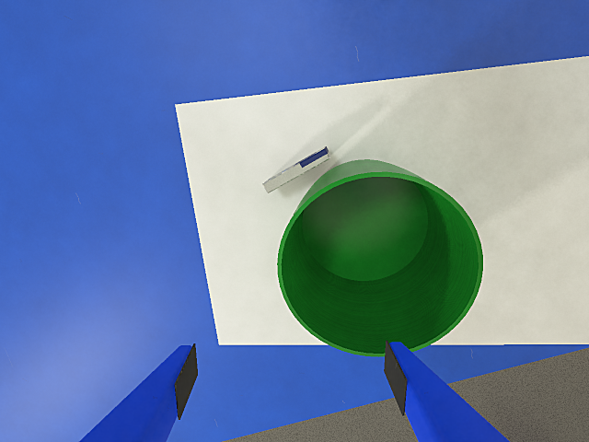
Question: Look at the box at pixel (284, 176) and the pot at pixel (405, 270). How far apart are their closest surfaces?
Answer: 0.8 centimeters

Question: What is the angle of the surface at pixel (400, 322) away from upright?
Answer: 1 deg

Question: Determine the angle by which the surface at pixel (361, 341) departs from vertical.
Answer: 0 deg

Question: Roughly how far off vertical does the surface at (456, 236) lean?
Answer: 1 deg

